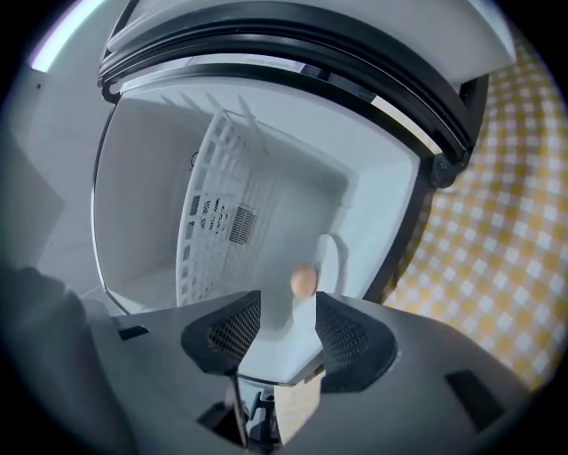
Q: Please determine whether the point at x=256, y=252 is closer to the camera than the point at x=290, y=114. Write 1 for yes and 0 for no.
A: 0
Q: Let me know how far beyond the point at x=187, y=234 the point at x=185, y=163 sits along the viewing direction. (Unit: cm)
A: 12.4 cm
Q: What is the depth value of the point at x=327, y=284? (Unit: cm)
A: 16.9 cm
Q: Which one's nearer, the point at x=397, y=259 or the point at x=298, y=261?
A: the point at x=397, y=259
